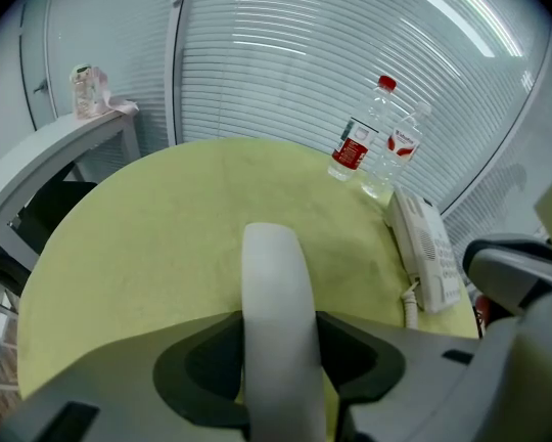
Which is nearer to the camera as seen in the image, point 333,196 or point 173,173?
point 173,173

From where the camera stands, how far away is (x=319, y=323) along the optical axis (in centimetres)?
8.1

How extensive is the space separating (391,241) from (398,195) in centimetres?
8.2

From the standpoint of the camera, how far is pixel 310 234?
0.620ft

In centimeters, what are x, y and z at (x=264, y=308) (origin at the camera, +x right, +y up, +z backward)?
(-0.7, -5.3, -8.4)

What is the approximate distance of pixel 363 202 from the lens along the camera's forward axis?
0.966 feet

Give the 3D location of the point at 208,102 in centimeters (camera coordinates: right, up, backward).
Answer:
(-21.8, 38.6, -41.9)

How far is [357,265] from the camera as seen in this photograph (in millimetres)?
175

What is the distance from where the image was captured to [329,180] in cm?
31.0

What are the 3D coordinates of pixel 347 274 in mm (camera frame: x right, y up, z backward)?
(82, -61, -161)

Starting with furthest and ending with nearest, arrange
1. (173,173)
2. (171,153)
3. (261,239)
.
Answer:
(171,153) → (173,173) → (261,239)

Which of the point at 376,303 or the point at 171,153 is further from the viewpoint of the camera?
the point at 171,153

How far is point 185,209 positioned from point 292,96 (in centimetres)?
43.0

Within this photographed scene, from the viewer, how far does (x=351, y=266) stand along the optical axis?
0.171 meters

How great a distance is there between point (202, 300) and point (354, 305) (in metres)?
0.148

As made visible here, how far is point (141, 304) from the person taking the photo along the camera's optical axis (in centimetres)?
9.3

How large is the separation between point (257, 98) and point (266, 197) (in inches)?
15.03

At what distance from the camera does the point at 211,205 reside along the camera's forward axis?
18.4cm

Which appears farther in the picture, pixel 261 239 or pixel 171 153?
pixel 171 153

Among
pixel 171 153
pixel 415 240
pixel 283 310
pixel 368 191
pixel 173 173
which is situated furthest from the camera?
pixel 368 191

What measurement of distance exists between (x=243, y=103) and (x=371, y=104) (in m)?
0.362

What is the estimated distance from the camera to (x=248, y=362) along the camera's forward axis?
0.066 metres

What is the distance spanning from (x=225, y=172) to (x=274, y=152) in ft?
0.463
